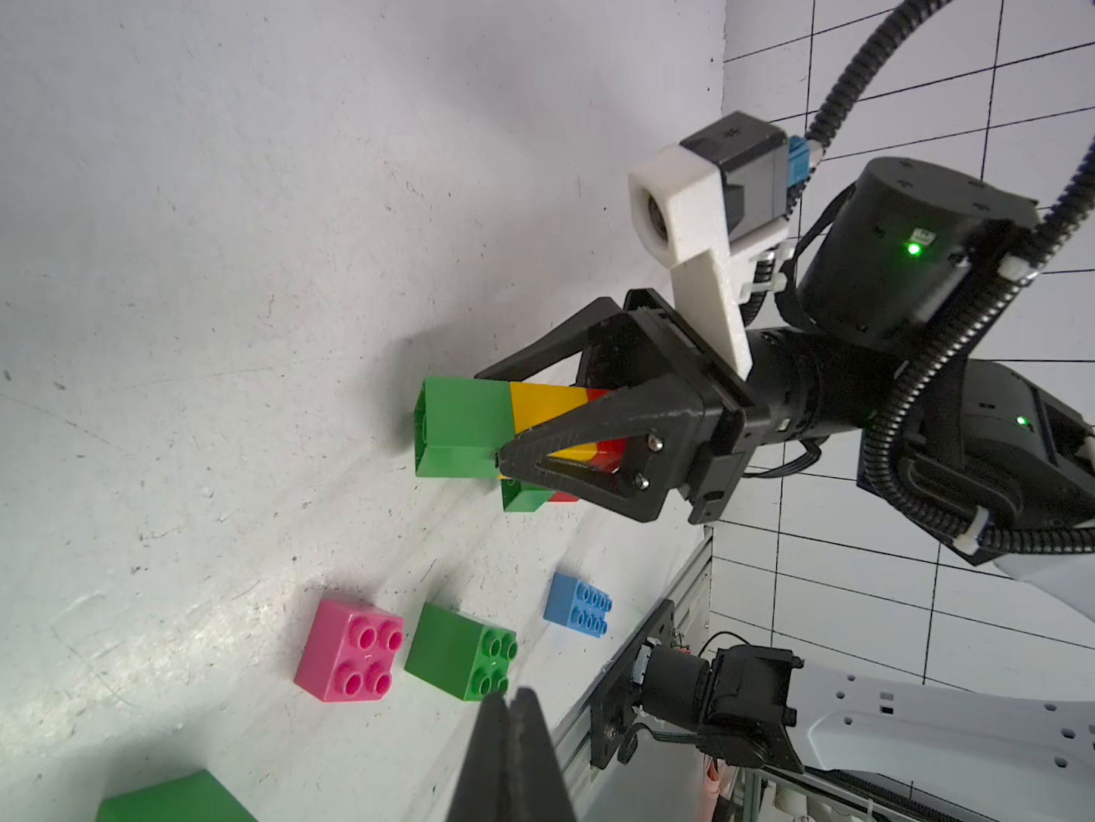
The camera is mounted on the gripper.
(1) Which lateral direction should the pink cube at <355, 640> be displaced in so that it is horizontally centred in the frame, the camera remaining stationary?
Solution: right
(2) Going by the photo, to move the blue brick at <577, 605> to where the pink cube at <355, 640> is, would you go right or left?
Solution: left
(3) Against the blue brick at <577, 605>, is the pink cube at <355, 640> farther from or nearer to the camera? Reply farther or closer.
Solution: closer
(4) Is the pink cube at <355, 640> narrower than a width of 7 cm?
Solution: yes
